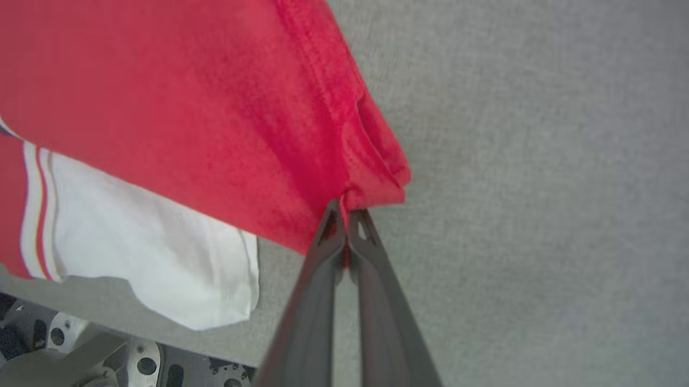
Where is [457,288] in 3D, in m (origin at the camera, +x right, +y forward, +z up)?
(0.061, 0.140, -0.052)

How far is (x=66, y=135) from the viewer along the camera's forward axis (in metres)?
0.120

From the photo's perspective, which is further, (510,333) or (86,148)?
(510,333)

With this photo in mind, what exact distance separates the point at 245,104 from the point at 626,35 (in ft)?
0.639

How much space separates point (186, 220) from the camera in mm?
130

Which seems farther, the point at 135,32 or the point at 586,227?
the point at 586,227

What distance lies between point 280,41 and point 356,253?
0.301 feet

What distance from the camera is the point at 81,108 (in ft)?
0.382

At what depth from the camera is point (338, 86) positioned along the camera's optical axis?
0.371 feet

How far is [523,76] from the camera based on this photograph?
12.7 centimetres

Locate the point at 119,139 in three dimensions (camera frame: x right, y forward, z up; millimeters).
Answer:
(-104, 120, 24)

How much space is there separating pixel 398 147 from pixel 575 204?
9.8 cm

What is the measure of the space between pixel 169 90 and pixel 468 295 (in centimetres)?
17.7

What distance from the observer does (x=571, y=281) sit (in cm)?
13.8

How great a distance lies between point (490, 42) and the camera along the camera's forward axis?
12.5 cm

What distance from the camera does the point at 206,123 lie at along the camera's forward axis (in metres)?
0.117

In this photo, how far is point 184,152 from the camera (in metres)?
0.120

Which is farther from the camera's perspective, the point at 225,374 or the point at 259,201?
the point at 225,374

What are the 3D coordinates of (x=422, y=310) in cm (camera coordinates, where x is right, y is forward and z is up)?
(4.3, 14.2, -6.5)

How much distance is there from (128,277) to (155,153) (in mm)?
72

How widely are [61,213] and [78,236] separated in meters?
0.014
